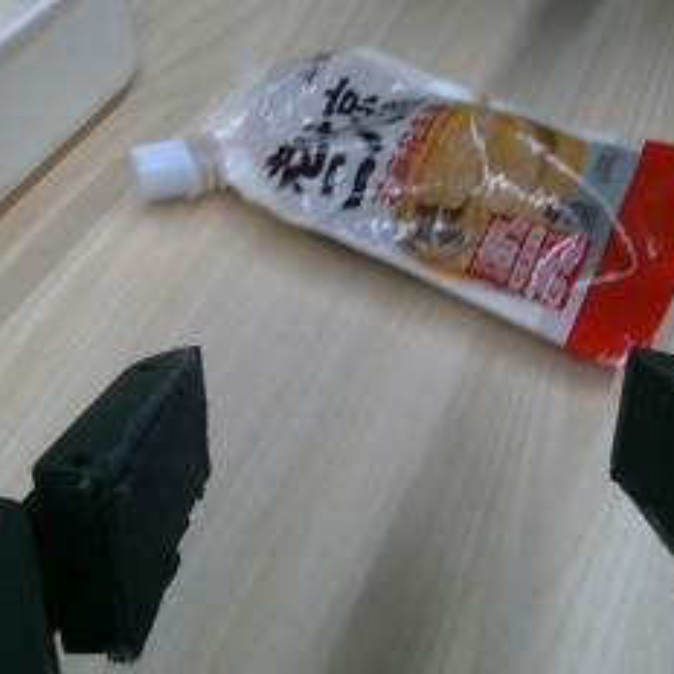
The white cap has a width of 19 millimeters.
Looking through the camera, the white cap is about 195 millimeters away.
